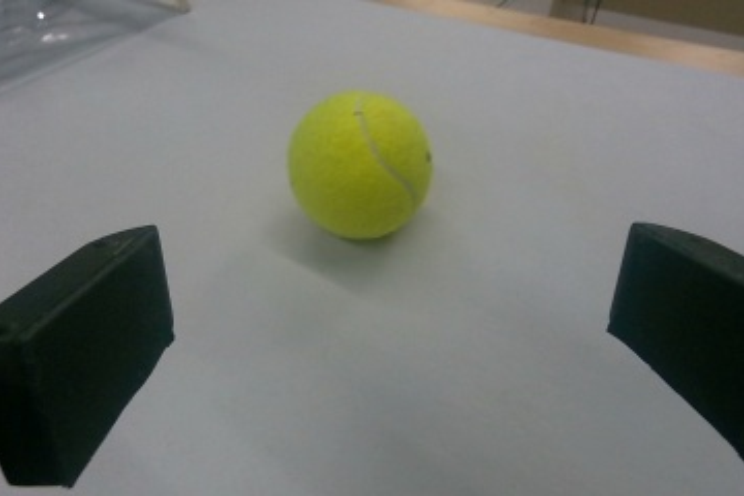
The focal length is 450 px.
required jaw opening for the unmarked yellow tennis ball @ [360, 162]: 62 mm.
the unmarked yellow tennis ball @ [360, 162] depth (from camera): 176 mm.
